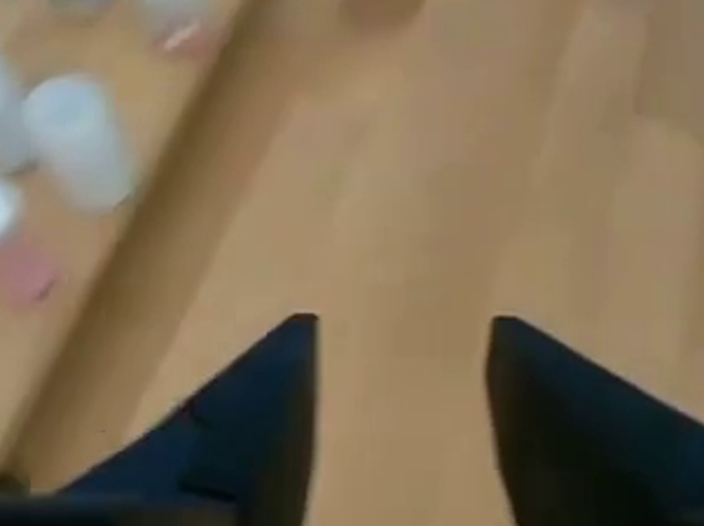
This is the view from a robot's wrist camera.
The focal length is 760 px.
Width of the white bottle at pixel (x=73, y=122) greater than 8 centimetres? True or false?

False.

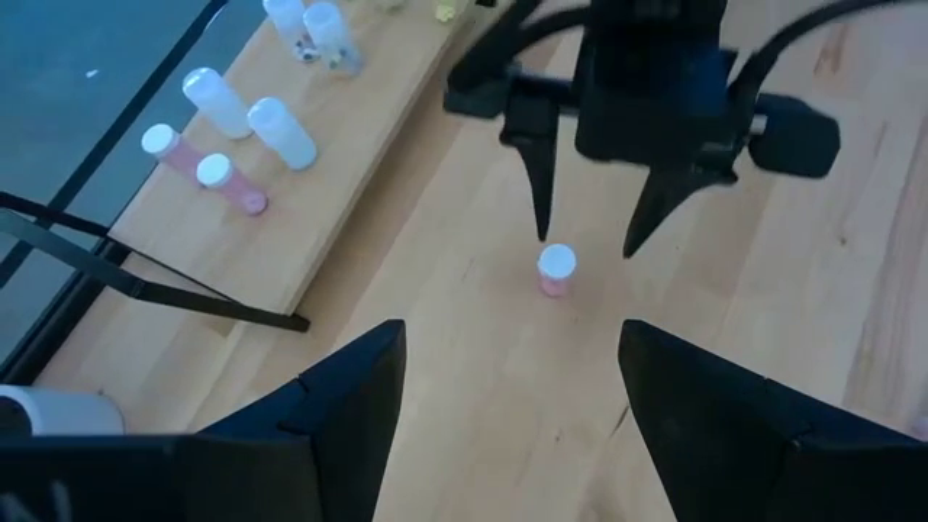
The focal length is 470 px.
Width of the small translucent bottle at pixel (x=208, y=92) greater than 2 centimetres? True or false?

True.

